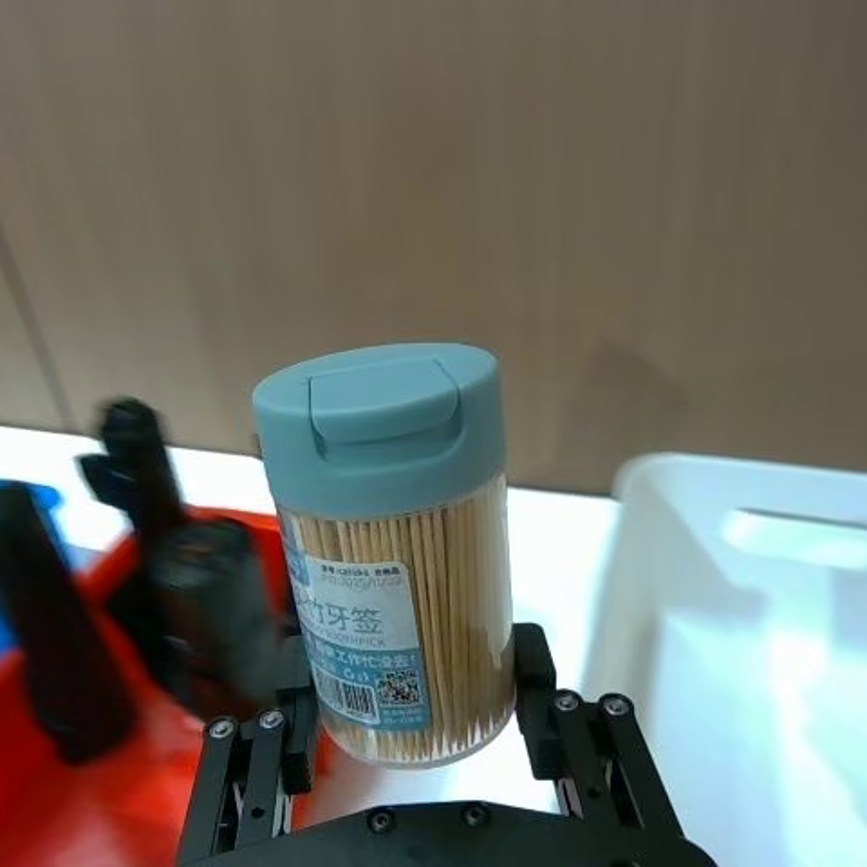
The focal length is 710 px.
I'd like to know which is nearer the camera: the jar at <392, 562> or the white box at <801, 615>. the jar
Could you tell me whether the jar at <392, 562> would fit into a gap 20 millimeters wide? no
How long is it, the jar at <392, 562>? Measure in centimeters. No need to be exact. 8 centimeters
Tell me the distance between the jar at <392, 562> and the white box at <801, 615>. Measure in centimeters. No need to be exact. 38 centimeters
